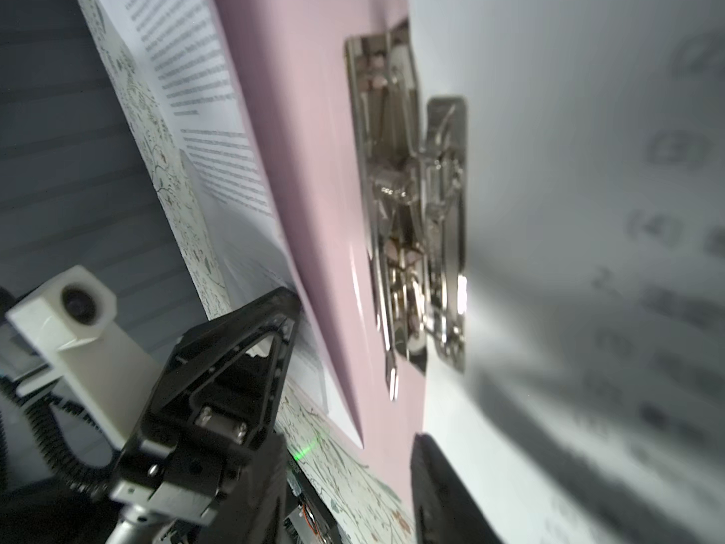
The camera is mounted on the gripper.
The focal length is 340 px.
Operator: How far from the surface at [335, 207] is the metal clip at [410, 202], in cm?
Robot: about 3.7 cm
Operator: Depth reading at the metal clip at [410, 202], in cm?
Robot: about 8.7 cm
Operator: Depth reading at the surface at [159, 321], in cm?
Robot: about 59.5 cm
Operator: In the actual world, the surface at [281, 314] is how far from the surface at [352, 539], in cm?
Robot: about 29.3 cm
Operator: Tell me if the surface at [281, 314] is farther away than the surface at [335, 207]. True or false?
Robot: true
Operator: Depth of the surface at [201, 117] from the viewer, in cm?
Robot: about 19.6 cm
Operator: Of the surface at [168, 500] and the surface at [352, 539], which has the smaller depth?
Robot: the surface at [168, 500]
